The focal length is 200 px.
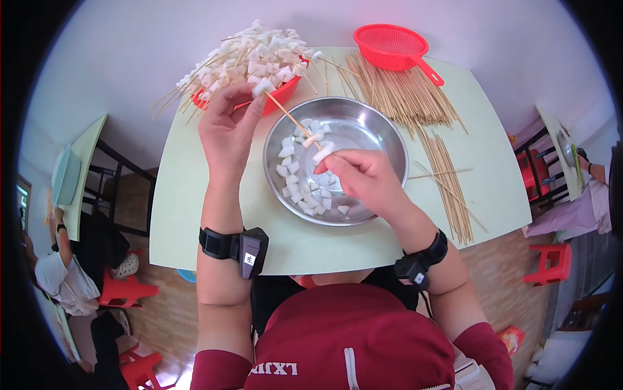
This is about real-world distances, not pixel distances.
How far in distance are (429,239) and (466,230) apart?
17.3 centimetres

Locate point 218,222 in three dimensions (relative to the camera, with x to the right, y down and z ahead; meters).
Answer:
(-0.127, 0.038, 0.220)

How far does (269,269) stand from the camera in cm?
30.1

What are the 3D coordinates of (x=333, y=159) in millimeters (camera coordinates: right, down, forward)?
(13, -36, 227)

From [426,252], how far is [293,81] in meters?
0.354

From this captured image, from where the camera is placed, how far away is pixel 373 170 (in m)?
0.222

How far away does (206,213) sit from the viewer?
223 millimetres

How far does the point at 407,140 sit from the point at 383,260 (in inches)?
9.72

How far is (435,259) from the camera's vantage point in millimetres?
243

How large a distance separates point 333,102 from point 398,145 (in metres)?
0.149

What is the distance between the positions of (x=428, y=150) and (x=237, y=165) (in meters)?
0.369

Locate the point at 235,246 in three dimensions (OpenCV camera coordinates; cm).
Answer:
(-11.2, 7.1, 23.3)

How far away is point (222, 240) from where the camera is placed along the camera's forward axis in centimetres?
22.5

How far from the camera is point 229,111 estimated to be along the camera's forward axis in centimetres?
22.0

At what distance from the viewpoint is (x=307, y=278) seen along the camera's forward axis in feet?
2.996

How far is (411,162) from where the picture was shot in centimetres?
37.0

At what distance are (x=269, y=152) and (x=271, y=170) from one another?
1.23 inches

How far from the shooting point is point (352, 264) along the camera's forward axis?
31.2cm

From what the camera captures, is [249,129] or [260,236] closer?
[249,129]
